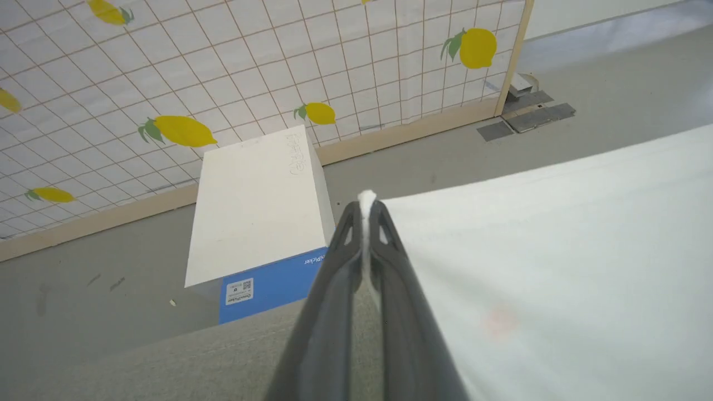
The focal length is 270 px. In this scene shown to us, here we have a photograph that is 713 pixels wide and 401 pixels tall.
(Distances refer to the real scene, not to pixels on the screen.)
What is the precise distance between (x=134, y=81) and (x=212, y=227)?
0.269 metres

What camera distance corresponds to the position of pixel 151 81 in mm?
442

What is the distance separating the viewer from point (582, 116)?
65.2 cm

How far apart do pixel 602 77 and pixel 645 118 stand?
17.2 cm

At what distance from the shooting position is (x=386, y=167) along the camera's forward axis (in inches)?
26.23

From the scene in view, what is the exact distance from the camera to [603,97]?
675mm

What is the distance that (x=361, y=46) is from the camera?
47.8 centimetres

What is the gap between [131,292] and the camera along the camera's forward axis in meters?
0.587

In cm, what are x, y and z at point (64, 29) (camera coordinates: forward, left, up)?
(35.5, 40.1, 22.4)

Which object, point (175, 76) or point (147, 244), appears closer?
point (175, 76)

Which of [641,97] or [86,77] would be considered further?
[641,97]

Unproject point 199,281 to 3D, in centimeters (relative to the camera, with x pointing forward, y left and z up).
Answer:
(40.7, 23.0, -13.6)

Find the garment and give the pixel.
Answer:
[557,268]

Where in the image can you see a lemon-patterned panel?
(223, 67)

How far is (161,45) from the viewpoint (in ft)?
1.330

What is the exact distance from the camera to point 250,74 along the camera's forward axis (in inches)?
18.60

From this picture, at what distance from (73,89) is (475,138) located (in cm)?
78.7

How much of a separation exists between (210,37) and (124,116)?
222 millimetres
